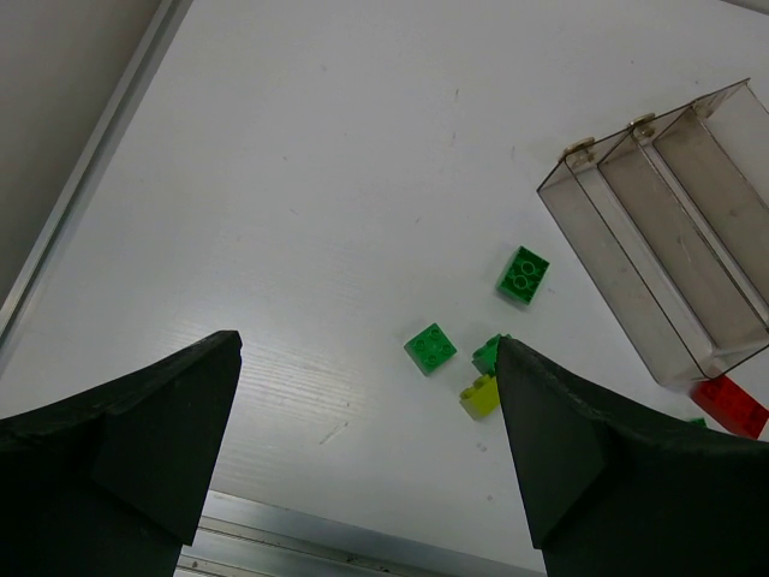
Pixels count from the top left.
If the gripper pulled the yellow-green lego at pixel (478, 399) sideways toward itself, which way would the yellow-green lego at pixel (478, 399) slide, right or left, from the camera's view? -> Left.
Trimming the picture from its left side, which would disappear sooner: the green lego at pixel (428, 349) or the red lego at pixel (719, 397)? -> The green lego.
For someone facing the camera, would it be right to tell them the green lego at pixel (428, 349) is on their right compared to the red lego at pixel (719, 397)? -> Yes.
